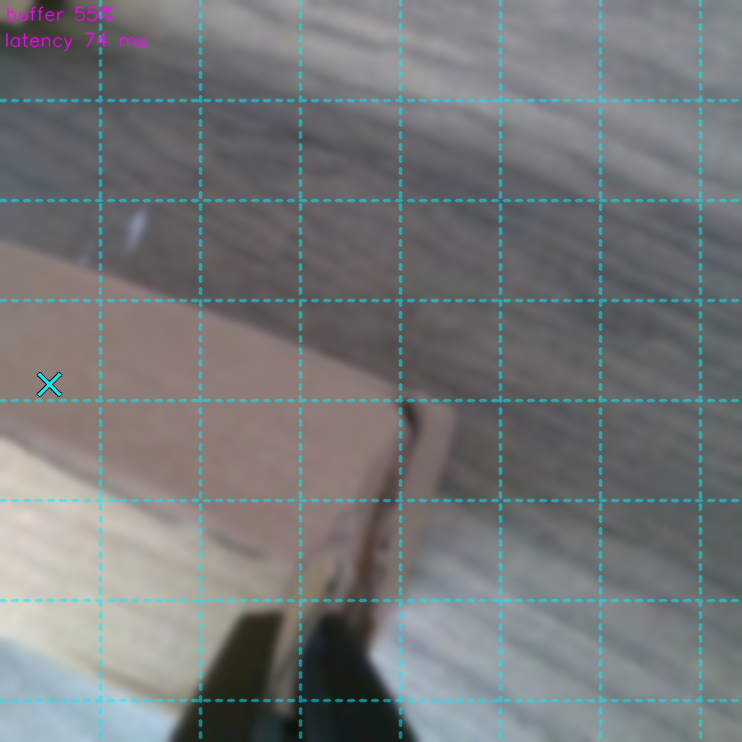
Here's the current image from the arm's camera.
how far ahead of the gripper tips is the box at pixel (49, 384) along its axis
About 1.1 inches, forward only.
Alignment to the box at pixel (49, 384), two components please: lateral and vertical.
It needs 1.4 inches left and 1.0 inches up.
